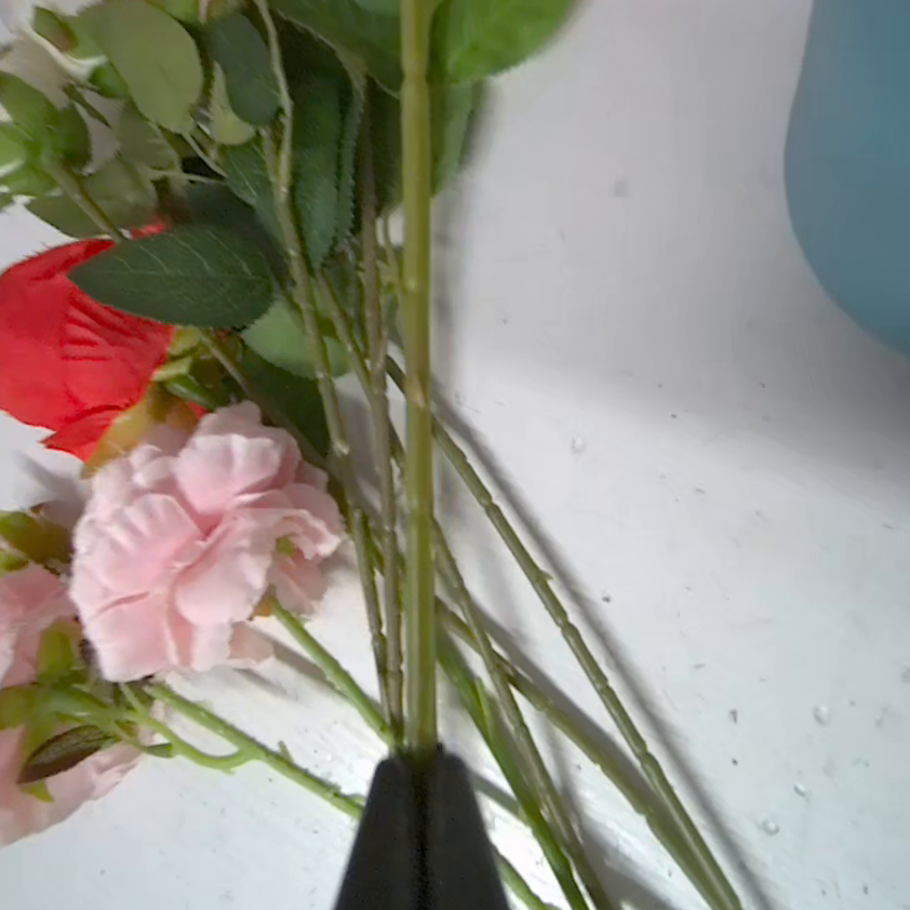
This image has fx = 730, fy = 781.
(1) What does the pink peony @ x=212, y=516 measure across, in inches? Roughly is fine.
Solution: Approx. 3 in
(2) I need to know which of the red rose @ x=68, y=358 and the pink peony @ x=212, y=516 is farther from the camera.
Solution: The red rose
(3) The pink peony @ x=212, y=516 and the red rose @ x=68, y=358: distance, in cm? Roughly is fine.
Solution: Approx. 7 cm
